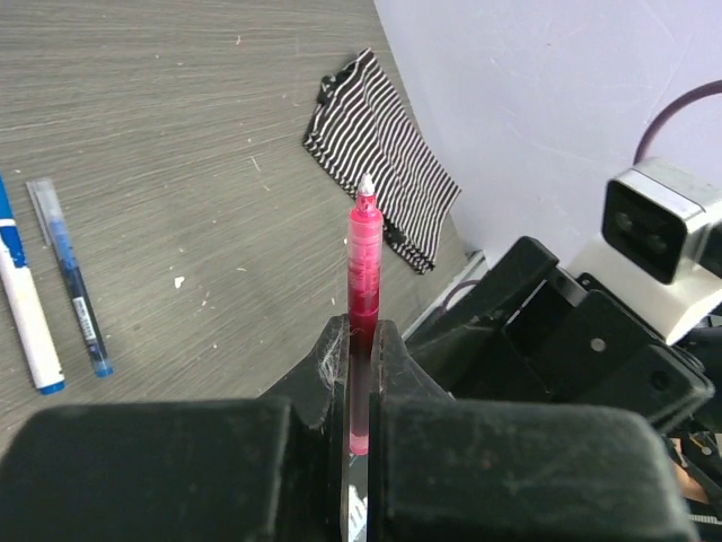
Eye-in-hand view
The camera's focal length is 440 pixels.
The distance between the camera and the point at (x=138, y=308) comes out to 34 cm.
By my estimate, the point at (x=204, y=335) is 38 cm from the camera.
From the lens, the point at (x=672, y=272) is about 18 cm away.
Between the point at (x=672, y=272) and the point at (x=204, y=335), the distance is 33 cm.
